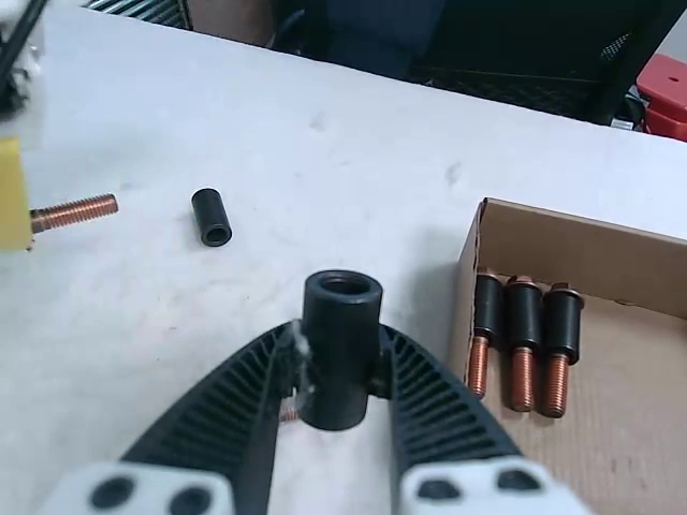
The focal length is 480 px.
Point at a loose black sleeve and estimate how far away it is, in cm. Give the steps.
Position in the image: (213, 219)
Opposite edges: (202, 189), (219, 246)
Size in pixels = sqrt((219 - 202)^2 + (246 - 189)^2) = 59 px
Real size ≈ 3.6 cm
Distance = focal length * real size / size in pixels = 480 * 3.6 / 59 = 29.3 cm
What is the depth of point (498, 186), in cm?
34.7
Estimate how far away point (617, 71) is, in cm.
53.3
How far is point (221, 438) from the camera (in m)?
0.089
